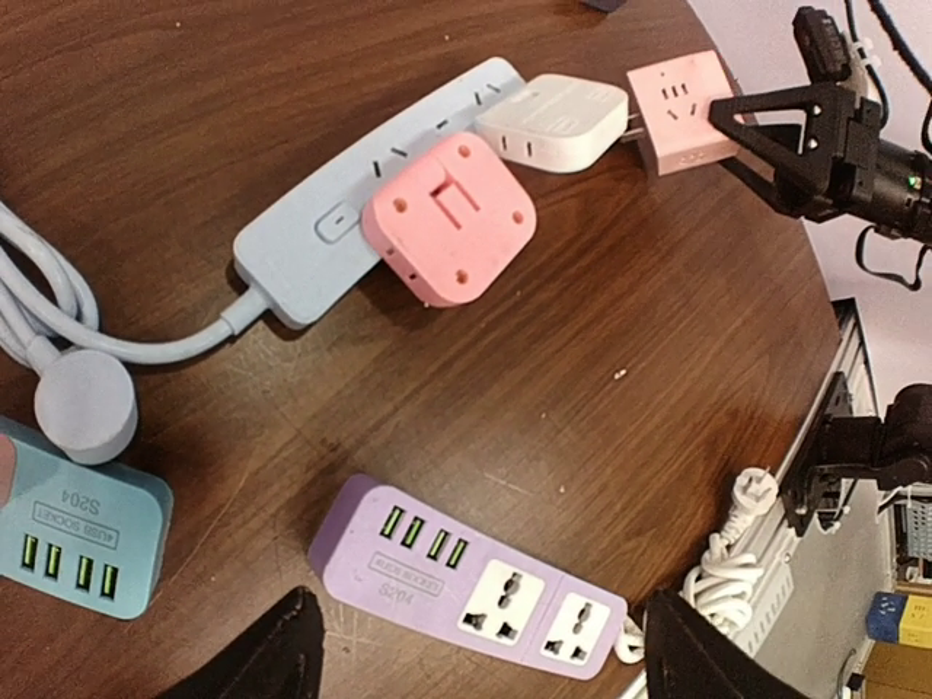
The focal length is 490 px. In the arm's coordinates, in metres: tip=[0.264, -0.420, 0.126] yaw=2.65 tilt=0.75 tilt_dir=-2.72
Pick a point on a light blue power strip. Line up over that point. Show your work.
Light blue power strip: pixel (82, 530)
Where the gripper would land: (366, 538)
Offset right in the picture ≈ -0.102 m
Offset up in the picture ≈ 0.001 m
Picture right, in the arm's axes = (cos(yaw), sin(yaw)) = (cos(2.65), sin(2.65)) = (-0.882, 0.472)
Picture up, in the arm's axes = (-sin(yaw), cos(yaw)) = (-0.472, -0.882)
Move = offset right · picture right + offset up · picture up = -0.102 · (-0.882, 0.472) + 0.001 · (-0.472, -0.882) = (0.089, -0.049) m
Goal = tip + move = (0.264, -0.420) + (0.089, -0.049) = (0.353, -0.469) m
Distance to move = √(0.089² + (-0.049)²) = 0.102 m
Already lined up (within 0.02 m)? 0.102 ≥ 0.02, so no
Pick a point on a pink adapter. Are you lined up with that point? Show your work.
Pink adapter: pixel (447, 224)
Where the gripper would land: (366, 538)
Offset right in the picture ≈ 0.024 m
Offset up in the picture ≈ 0.117 m
Picture right, in the arm's axes = (cos(yaw), sin(yaw)) = (cos(2.65), sin(2.65)) = (-0.882, 0.472)
Picture up, in the arm's axes = (-sin(yaw), cos(yaw)) = (-0.472, -0.882)
Move = offset right · picture right + offset up · picture up = 0.024 · (-0.882, 0.472) + 0.117 · (-0.472, -0.882) = (-0.076, -0.092) m
Goal = tip + move = (0.264, -0.420) + (-0.076, -0.092) = (0.188, -0.512) m
Distance to move = √((-0.076)² + (-0.092)²) = 0.119 m
Lined up (within 0.02 m)? 0.119 ≥ 0.02, so no
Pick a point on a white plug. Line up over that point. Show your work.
White plug: pixel (558, 124)
Where the gripper would land: (366, 538)
Offset right in the picture ≈ 0.061 m
Offset up in the picture ≈ 0.164 m
Picture right, in the arm's axes = (cos(yaw), sin(yaw)) = (cos(2.65), sin(2.65)) = (-0.882, 0.472)
Picture up, in the arm's axes = (-sin(yaw), cos(yaw)) = (-0.472, -0.882)
Move = offset right · picture right + offset up · picture up = 0.061 · (-0.882, 0.472) + 0.164 · (-0.472, -0.882) = (-0.131, -0.116) m
Goal = tip + move = (0.264, -0.420) + (-0.131, -0.116) = (0.133, -0.536) m
Distance to move = √((-0.131)² + (-0.116)²) = 0.175 m
Already lined up (within 0.02 m)? 0.175 ≥ 0.02, so no
